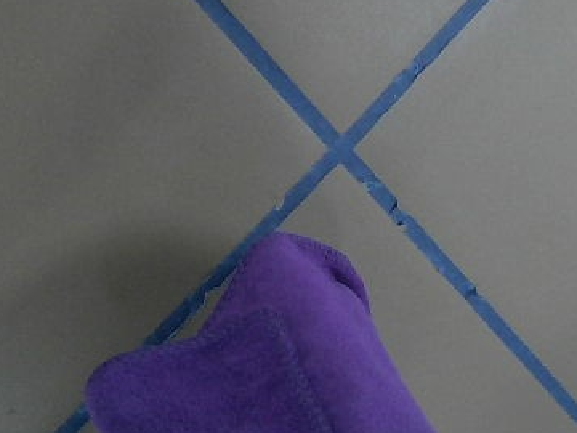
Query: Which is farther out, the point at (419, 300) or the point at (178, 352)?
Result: point at (419, 300)
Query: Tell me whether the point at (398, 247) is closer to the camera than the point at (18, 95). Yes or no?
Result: no
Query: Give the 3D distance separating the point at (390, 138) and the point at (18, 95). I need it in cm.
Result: 19.2
